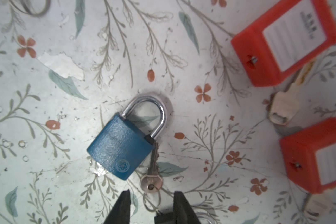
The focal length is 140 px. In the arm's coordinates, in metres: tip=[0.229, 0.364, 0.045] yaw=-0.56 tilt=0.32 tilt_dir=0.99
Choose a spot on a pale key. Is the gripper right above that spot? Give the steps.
Pale key: pixel (286, 104)
Going straight down, the gripper lands at: (150, 178)
Offset right in the image ≈ 0.107 m
Offset up in the image ≈ 0.060 m
Image right, in the arm's axes = (cos(yaw), sin(yaw)) = (cos(-0.56), sin(-0.56)) = (0.847, -0.531)
Image up, in the arm's axes = (-sin(yaw), cos(yaw)) = (0.531, 0.847)
Move = offset right · image right + offset up · image up = 0.107 · (0.847, -0.531) + 0.060 · (0.531, 0.847) = (0.122, -0.006) m
New position = tip + move = (0.229, 0.364) + (0.122, -0.006) = (0.351, 0.358) m
Distance to move = √(0.122² + (-0.006)²) = 0.122 m
Lined up (within 0.02 m)? 0.122 ≥ 0.02, so no
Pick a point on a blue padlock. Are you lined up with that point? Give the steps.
Blue padlock: pixel (118, 148)
Going straight down, the gripper lands at: (150, 178)
Offset right in the image ≈ -0.023 m
Offset up in the image ≈ 0.031 m
Image right, in the arm's axes = (cos(yaw), sin(yaw)) = (cos(-0.56), sin(-0.56)) = (0.847, -0.531)
Image up, in the arm's axes = (-sin(yaw), cos(yaw)) = (0.531, 0.847)
Move = offset right · image right + offset up · image up = -0.023 · (0.847, -0.531) + 0.031 · (0.531, 0.847) = (-0.003, 0.038) m
New position = tip + move = (0.229, 0.364) + (-0.003, 0.038) = (0.226, 0.402) m
Distance to move = √((-0.003)² + 0.038²) = 0.038 m
Lined up (within 0.02 m)? 0.038 ≥ 0.02, so no
